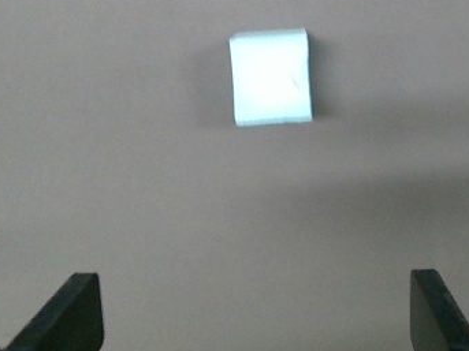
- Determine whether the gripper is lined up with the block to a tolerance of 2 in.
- No.
